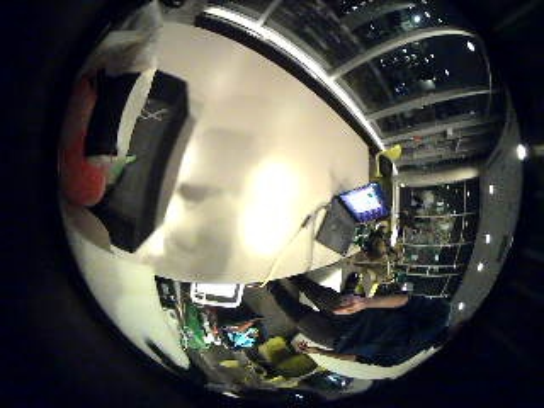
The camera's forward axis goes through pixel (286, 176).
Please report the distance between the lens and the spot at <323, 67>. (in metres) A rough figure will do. 1.6 meters.
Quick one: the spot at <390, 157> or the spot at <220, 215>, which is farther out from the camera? The spot at <390, 157>.
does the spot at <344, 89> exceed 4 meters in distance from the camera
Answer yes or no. No.
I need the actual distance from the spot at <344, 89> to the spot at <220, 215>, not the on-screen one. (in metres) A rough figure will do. 2.5 meters.
